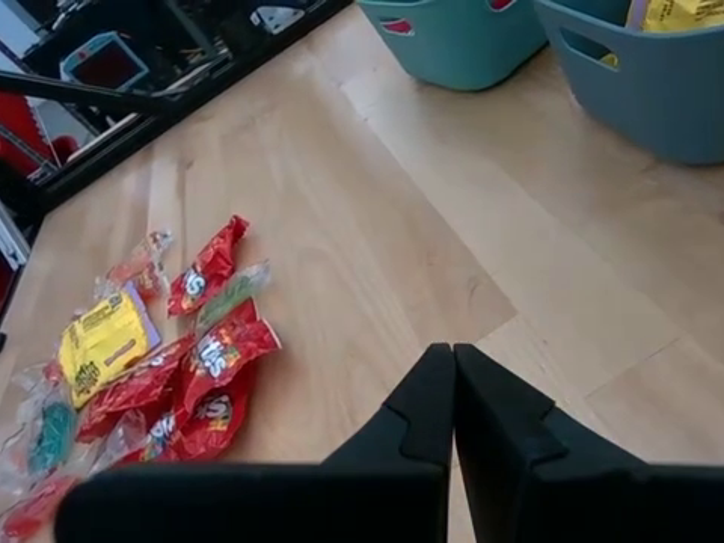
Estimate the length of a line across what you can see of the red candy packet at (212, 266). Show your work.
Physical span ≈ 8.9 cm
Edge pixels: (170, 315), (248, 227)
Span in pixels = sqrt((248 - 170)^2 + (315 - 227)^2) = 118 px
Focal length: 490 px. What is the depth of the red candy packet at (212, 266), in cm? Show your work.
Depth = focal length * physical span / span in pixels = 490 * 8.9 / 118 = 37.0 cm
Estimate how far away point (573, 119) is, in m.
0.299
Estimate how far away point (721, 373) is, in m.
0.175
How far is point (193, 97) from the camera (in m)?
0.655
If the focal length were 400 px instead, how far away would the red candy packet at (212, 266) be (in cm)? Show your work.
Depth = focal length * physical span / span in pixels = 400 * 8.9 / 118 = 30.2 cm
